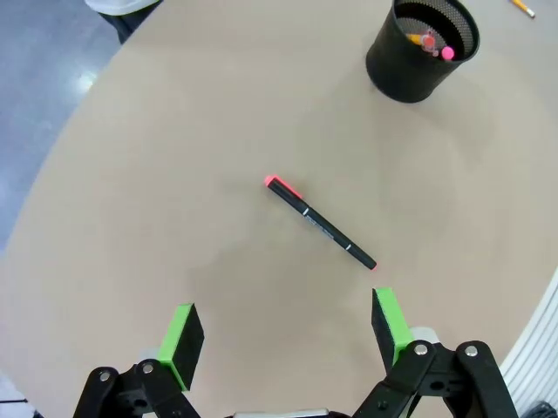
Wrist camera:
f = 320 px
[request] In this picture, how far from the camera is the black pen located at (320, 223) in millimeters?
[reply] 293 millimetres
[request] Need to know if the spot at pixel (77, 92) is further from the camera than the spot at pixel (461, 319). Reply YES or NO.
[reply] YES
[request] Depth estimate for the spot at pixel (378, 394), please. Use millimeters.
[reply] 78 millimetres
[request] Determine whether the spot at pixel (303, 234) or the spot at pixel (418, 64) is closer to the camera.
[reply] the spot at pixel (418, 64)
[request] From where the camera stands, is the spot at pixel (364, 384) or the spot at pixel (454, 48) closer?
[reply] the spot at pixel (454, 48)
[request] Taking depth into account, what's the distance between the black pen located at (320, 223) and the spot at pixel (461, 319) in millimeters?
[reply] 195 millimetres
